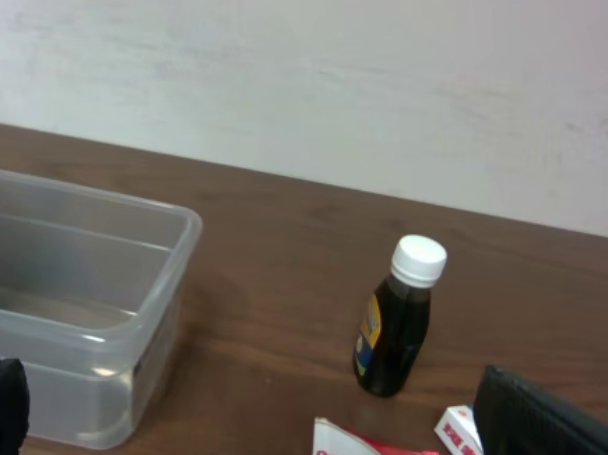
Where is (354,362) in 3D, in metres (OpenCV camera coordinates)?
(0.036, 0.099, 0.337)

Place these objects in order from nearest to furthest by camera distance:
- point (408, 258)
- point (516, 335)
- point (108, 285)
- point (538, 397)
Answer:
1. point (538, 397)
2. point (408, 258)
3. point (108, 285)
4. point (516, 335)

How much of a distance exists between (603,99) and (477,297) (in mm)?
288

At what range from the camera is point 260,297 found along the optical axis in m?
0.396

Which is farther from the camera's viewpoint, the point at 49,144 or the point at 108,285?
the point at 49,144

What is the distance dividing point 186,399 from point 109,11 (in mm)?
464

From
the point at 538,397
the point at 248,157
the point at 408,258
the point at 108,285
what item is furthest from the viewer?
the point at 248,157

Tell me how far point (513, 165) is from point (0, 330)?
578mm

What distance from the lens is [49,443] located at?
0.244 metres

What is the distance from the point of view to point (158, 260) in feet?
1.015

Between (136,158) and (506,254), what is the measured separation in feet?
1.569

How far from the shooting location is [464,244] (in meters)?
0.552

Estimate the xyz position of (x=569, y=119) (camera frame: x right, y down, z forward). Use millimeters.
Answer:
(306, -126, 565)

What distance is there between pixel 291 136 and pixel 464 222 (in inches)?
9.72

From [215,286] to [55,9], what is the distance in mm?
407

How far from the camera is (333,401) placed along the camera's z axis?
1.034ft

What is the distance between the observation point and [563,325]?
44.6 cm

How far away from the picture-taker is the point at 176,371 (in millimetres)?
308

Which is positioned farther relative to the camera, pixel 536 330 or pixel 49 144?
pixel 49 144

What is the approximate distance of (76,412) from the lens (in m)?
0.225

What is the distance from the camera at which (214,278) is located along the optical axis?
0.408m

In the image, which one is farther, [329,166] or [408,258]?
[329,166]

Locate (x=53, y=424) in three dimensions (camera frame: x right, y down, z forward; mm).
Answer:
(-138, 110, 234)
